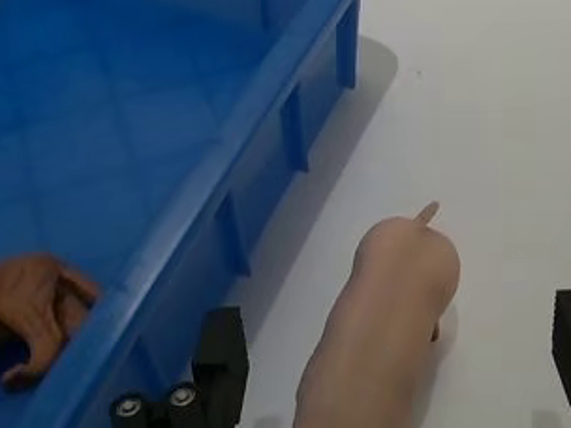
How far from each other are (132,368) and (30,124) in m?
0.135

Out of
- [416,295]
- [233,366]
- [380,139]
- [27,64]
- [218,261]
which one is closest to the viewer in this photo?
[233,366]

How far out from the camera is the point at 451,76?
30.6 centimetres

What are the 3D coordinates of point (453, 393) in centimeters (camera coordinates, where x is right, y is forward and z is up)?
(5.2, 23.1, -5.5)

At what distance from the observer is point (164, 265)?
17.9 cm

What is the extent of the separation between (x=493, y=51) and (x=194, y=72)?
0.129 m

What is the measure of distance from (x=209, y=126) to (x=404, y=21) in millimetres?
105

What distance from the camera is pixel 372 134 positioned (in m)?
0.291

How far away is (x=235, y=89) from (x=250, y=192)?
0.246ft

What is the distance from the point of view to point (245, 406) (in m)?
0.235

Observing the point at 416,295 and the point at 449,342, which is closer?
the point at 416,295

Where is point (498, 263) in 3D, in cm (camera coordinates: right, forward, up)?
(7.5, 25.5, -1.7)

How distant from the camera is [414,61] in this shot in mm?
312

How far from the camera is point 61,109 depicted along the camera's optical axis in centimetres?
29.7

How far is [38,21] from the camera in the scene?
0.324 meters

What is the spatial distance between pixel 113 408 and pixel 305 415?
0.164 feet

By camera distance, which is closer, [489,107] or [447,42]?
[489,107]

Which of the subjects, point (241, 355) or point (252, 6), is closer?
point (241, 355)

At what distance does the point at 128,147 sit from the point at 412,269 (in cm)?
13.4

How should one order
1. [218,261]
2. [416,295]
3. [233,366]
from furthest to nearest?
[218,261], [416,295], [233,366]

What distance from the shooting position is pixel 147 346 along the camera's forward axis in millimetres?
195

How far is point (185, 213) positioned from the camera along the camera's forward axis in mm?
186

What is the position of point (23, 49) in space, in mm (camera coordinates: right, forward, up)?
(-108, 315, 69)
